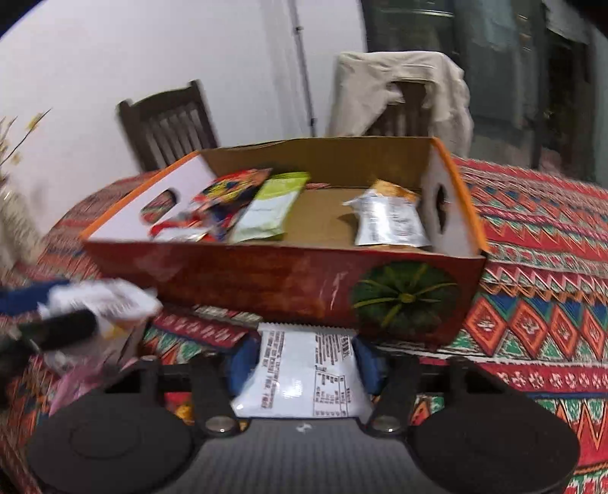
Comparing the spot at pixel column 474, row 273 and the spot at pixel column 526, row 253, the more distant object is the spot at pixel column 526, row 253.
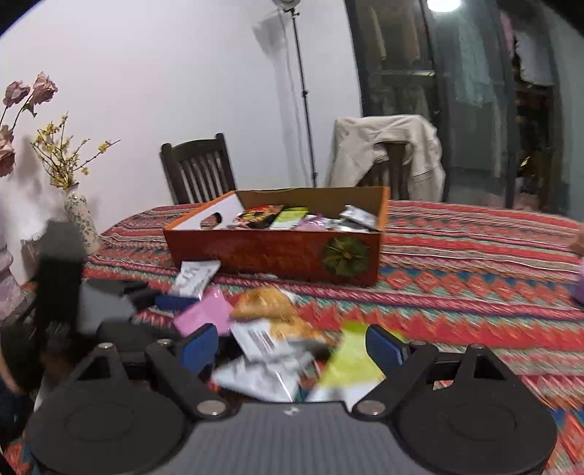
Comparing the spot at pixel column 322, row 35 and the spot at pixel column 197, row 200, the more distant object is the spot at pixel column 322, row 35.
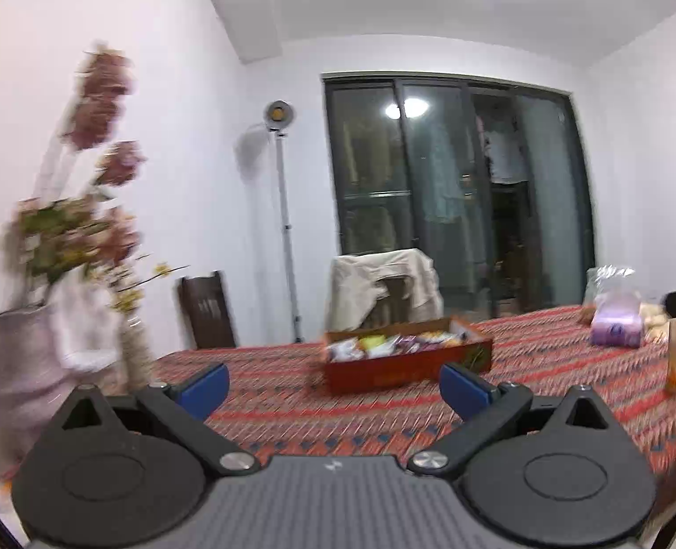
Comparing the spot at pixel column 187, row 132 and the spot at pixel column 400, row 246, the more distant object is the spot at pixel column 400, row 246.
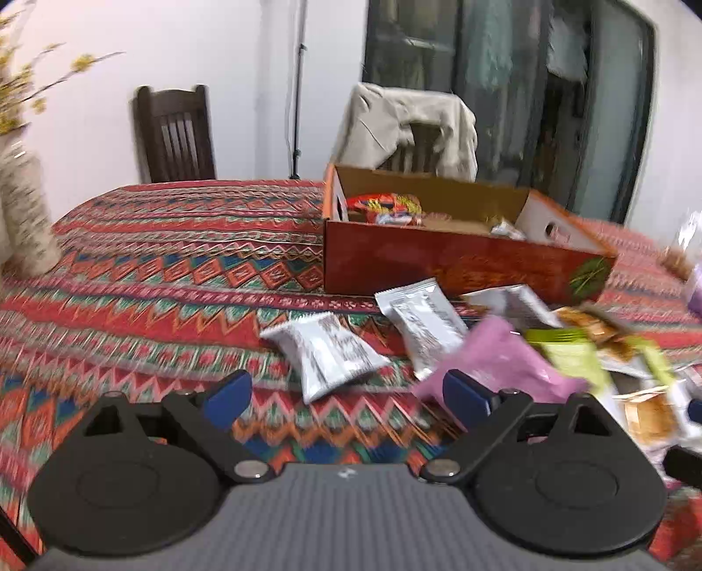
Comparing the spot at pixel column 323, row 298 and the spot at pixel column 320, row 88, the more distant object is the spot at pixel column 320, row 88.
